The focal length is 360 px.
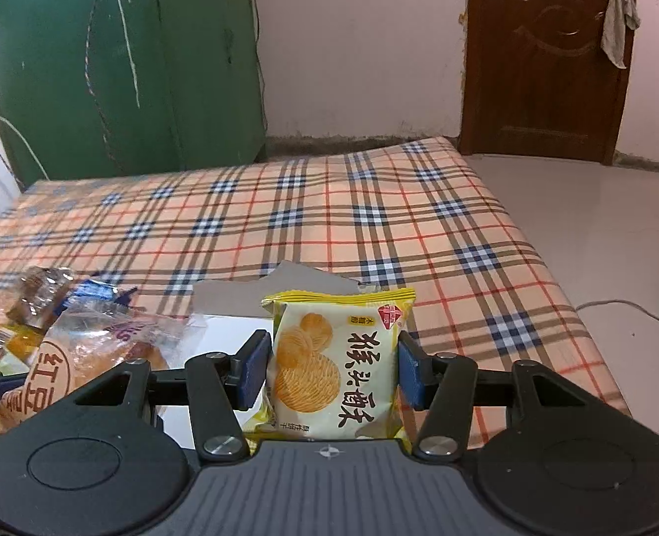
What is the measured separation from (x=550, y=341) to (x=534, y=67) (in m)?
1.53

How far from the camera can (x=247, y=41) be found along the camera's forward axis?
3.579ft

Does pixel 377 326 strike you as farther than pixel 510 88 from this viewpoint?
No

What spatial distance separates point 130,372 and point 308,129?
5.075 ft

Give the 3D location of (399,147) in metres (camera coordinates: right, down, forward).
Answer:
(0.117, -0.200, 0.585)

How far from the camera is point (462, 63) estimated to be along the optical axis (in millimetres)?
1278

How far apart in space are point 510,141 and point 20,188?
1926mm

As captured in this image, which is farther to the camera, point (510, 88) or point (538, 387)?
point (510, 88)

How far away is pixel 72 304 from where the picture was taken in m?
0.29

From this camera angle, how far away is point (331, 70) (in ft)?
4.36

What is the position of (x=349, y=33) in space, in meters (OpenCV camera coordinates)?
(0.076, -0.908, 1.225)

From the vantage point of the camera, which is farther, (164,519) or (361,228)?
(361,228)

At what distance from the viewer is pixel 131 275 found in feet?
1.19

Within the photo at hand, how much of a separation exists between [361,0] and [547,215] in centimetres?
108.3

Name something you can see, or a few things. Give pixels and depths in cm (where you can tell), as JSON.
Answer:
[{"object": "pastry", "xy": [82, 361]}, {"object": "yellow chip packet", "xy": [337, 366], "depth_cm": 12.7}, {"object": "white box", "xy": [226, 332], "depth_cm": 29.9}]

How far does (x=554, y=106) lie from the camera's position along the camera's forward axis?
4.396 ft

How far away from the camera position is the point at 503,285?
31.3cm

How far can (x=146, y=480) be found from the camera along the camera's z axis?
4.4 centimetres
